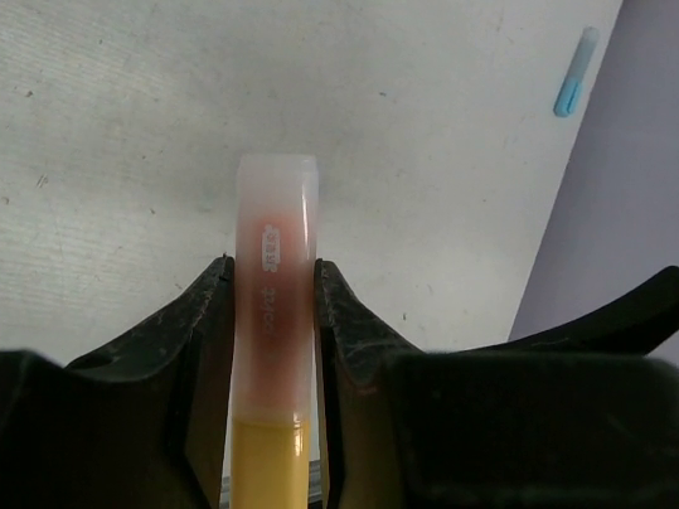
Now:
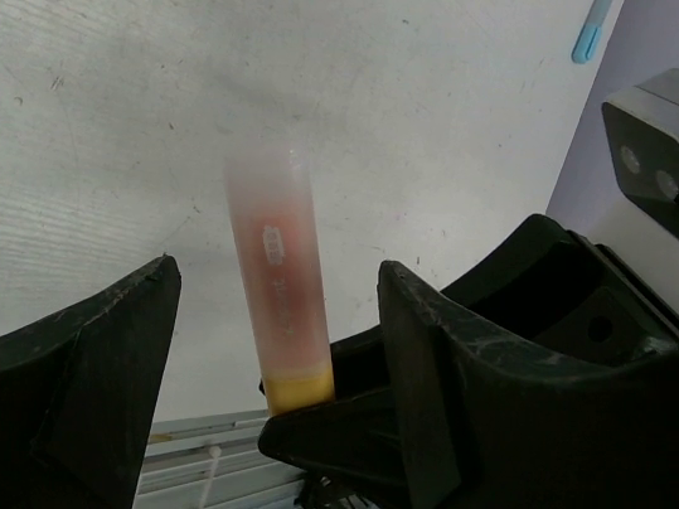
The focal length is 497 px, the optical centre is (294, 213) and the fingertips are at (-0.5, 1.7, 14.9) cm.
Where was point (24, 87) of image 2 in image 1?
[11, 188]
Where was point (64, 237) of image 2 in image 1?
[49, 322]
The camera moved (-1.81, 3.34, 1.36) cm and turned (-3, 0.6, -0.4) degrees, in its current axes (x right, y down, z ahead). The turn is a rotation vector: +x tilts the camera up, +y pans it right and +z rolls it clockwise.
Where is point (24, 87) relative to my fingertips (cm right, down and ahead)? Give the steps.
Match in image 1: (11, 188)
Lens distortion: small
With the camera's turn undone = (11, 188) rotated by (3, -0.6, 0.4) degrees = (3, 160)
Shift in y = 160 − 87 = 73 px
Pixels from centre = 160 − 213 = -53 px
Depth = (focal length × move down − pixels from centre × move ahead) ÷ shift = (497 × 3.34 − (-53) × 1.36) ÷ 73 = (1659.98 − (-72.08)) ÷ 73 = 1732.06 ÷ 73 = 23.7 cm
Right of the camera ≈ -13.0 cm
Down from the camera ≈ -6.1 cm
From the fingertips = (right, down, depth) − fingertips = (-13.0, -6.1, 23.7) − (-0.5, 1.7, 14.9) = (-12.5, -7.8, 8.8) cm
If I closed now, would that point be between the fingertips? no
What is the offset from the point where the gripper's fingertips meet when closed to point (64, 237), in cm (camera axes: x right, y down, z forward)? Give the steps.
Match in image 1: (49, 322)
Lens distortion: small
With the camera's turn undone = (49, 322) rotated by (3, -0.6, 0.4) degrees = (44, 294)
Shift in y = 294 − 237 = 57 px
Pixels from centre = 294 − 213 = 81 px
Depth = (focal length × move down − pixels from centre × move ahead) ÷ shift = (497 × 3.34 − 81 × 1.36) ÷ 57 = (1659.98 − 110.16) ÷ 57 = 1549.82 ÷ 57 = 27.2 cm
Right of the camera = (x − centre x) × depth ÷ focal length = (64 − 294) × 27.2 ÷ 497 = -12.6 cm
Down from the camera = (y − centre y) × depth ÷ focal length = (237 − 213) × 27.2 ÷ 497 = 1.3 cm
From the fingertips = (right, down, depth) − fingertips = (-12.6, 1.3, 27.2) − (-0.5, 1.7, 14.9) = (-12.1, -0.4, 12.3) cm
If I closed now, would that point be between the fingertips? no
